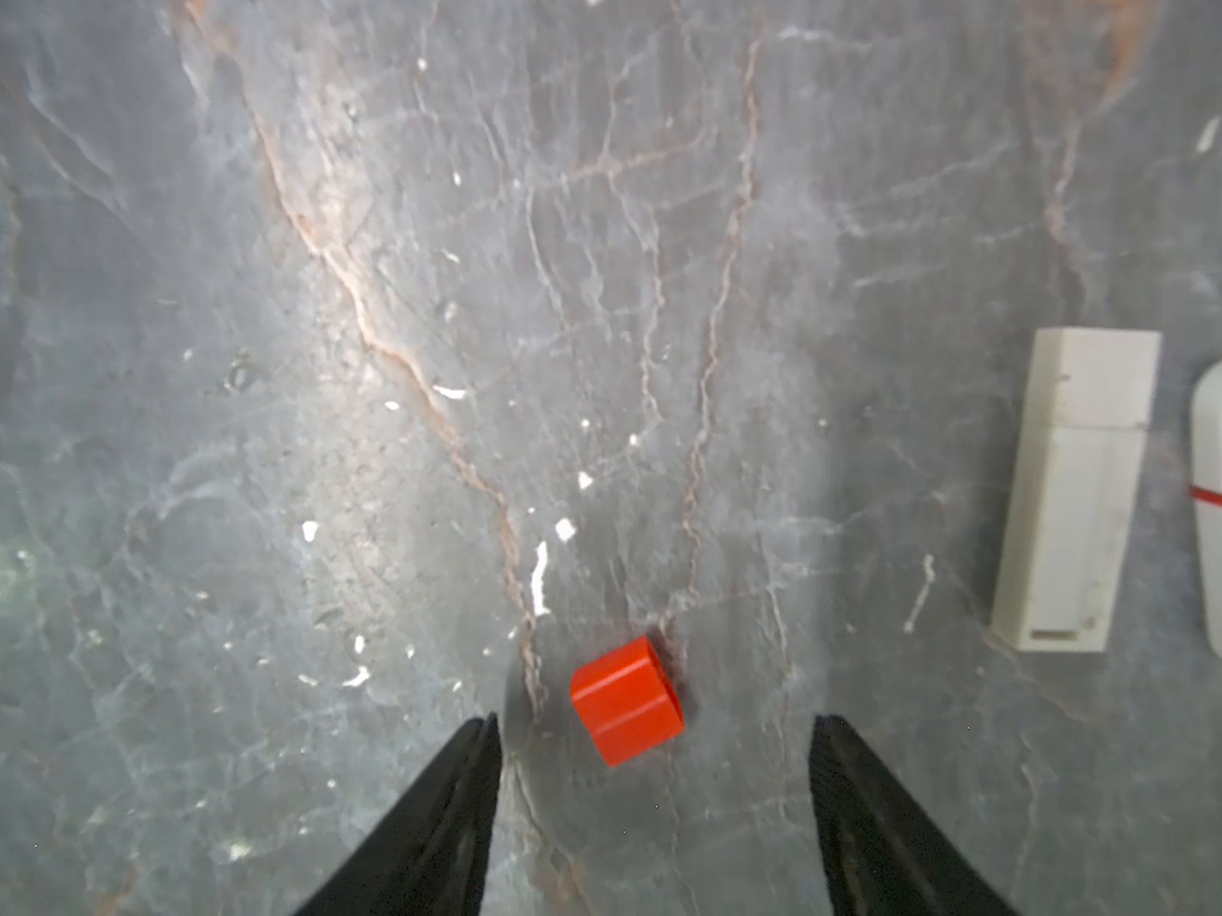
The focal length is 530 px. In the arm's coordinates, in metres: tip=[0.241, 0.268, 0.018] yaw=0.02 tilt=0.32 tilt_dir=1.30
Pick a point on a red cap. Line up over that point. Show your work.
Red cap: pixel (625, 701)
Going straight down, the gripper lands at: (657, 733)
Error right in the image ≈ -0.006 m
Error up in the image ≈ 0.006 m
Image right, in the arm's axes = (cos(yaw), sin(yaw)) = (cos(0.02), sin(0.02)) = (1.000, 0.020)
Image up, in the arm's axes = (-sin(yaw), cos(yaw)) = (-0.020, 1.000)
Move = error right * image right + error up * image up = -0.006 * (1.000, 0.020) + 0.006 * (-0.020, 1.000) = (-0.006, 0.006) m
Goal = tip + move = (0.241, 0.268) + (-0.006, 0.006) = (0.235, 0.274) m
Distance to move = sqrt((-0.006)^2 + 0.006^2) = 0.008 m
Lined up before the move (within 0.02 m)? 0.008 < 0.02, so yes
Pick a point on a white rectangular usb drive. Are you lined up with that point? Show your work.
White rectangular usb drive: pixel (1088, 401)
Going straight down, the gripper lands at: (657, 733)
Error right in the image ≈ 0.074 m
Error up in the image ≈ 0.058 m
Image right, in the arm's axes = (cos(yaw), sin(yaw)) = (cos(0.02), sin(0.02)) = (1.000, 0.020)
Image up, in the arm's axes = (-sin(yaw), cos(yaw)) = (-0.020, 1.000)
Move = error right * image right + error up * image up = 0.074 * (1.000, 0.020) + 0.058 * (-0.020, 1.000) = (0.073, 0.059) m
Goal = tip + move = (0.241, 0.268) + (0.073, 0.059) = (0.314, 0.327) m
Distance to move = sqrt(0.073^2 + 0.059^2) = 0.094 m
Lined up (within 0.02 m)? 0.094 >= 0.02, so no
